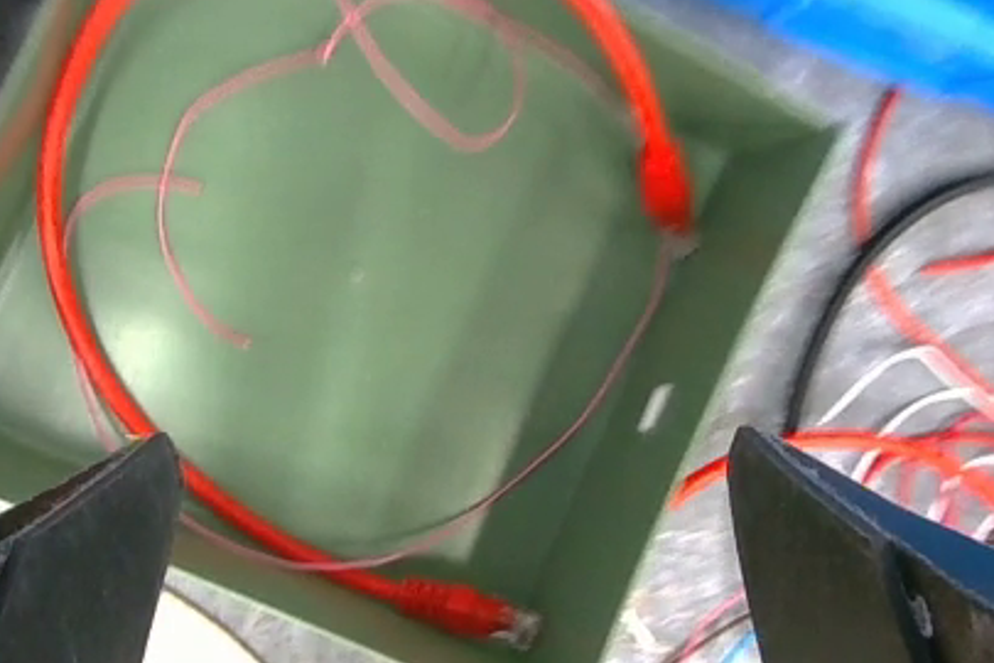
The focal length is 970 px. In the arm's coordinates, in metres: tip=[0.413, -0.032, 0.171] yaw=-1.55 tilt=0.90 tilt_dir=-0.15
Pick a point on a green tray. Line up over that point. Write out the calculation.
Green tray: pixel (435, 303)
Spot straight below the gripper: (354, 401)
Offset right in the image ≈ 0.027 m
Offset up in the image ≈ 0.030 m
Image right, in the arm's axes = (cos(yaw), sin(yaw)) = (cos(-1.55), sin(-1.55)) = (0.021, -1.000)
Image up, in the arm's axes = (-sin(yaw), cos(yaw)) = (1.000, 0.021)
Move = offset right × image right + offset up × image up = 0.027 × (0.021, -1.000) + 0.030 × (1.000, 0.021) = (0.031, -0.026) m
Goal = tip + move = (0.413, -0.032) + (0.031, -0.026) = (0.444, -0.058) m
Length of the move = √(0.031² + (-0.026)²) = 0.040 m
Lined up to begin with (within 0.02 m)? 0.040 ≥ 0.02, so no
